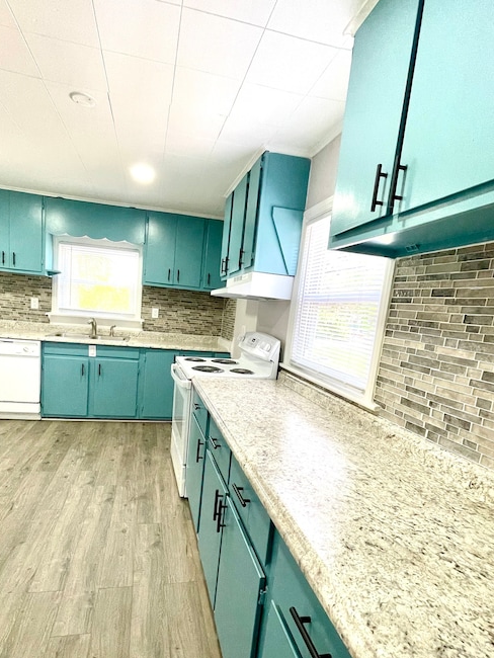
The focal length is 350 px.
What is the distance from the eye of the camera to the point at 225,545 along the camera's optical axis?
123cm

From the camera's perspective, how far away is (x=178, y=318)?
14.8ft

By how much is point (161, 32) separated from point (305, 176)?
126 centimetres

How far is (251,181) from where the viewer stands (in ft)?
8.79

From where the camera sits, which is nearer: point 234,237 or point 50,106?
point 50,106

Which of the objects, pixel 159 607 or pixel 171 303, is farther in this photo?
pixel 171 303

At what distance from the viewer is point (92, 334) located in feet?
13.3

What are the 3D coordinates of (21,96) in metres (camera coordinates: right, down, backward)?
(-1.25, -1.26, -2.00)

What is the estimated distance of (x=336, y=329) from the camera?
2.01m

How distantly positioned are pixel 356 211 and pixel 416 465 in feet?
2.81

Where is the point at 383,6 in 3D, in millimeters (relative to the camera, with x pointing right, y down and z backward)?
(420, -1005, -1278)

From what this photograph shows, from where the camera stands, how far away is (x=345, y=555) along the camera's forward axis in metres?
0.64

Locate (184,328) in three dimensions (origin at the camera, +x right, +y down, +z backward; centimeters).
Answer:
(-82, 2, -453)

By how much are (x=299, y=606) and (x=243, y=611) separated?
16.2 inches

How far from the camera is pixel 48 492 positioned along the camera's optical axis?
87.2 inches

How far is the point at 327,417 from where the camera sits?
5.47 feet

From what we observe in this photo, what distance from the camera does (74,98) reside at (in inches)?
79.0

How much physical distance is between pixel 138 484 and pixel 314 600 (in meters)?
2.17

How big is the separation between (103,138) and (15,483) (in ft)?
8.07

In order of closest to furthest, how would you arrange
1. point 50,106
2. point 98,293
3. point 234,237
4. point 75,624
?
1. point 75,624
2. point 50,106
3. point 234,237
4. point 98,293

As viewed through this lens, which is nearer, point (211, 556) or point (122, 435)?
point (211, 556)

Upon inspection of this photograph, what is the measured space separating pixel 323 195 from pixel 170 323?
107 inches

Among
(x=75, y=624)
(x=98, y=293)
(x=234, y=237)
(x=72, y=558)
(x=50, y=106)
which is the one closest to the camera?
(x=75, y=624)
